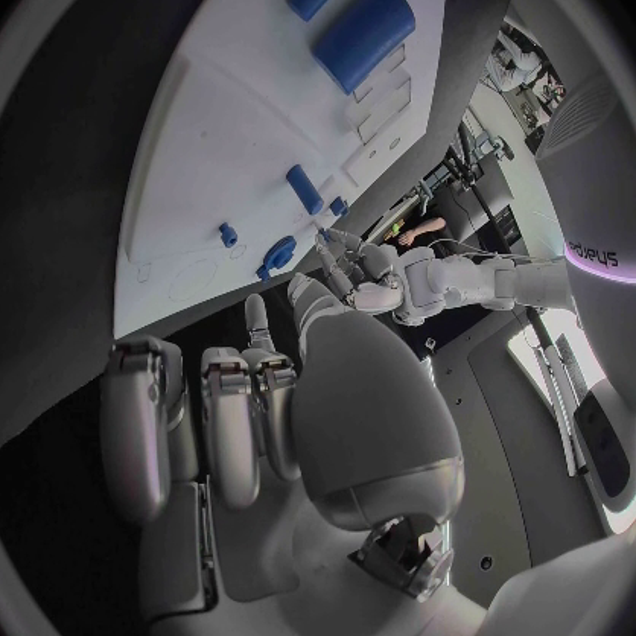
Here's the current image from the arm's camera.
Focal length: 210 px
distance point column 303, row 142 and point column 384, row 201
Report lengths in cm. 53.1 cm
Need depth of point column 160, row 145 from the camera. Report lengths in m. 0.066 m
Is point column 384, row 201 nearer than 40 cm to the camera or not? nope
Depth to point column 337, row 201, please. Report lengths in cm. 29.5 cm
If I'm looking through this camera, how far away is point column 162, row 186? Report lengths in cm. 8.3 cm
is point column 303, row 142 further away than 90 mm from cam yep
